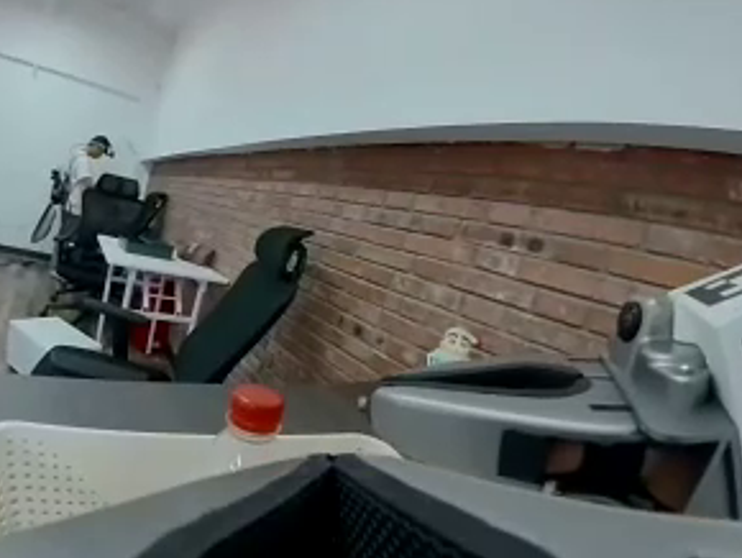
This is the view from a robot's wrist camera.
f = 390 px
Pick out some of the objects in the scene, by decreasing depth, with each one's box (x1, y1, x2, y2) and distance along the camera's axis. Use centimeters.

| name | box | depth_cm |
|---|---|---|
| black office chair | [41, 174, 151, 315] | 282.7 |
| white table | [97, 235, 228, 346] | 168.0 |
| black office chair | [33, 228, 312, 384] | 119.9 |
| bottle with red cap | [215, 384, 284, 474] | 21.2 |

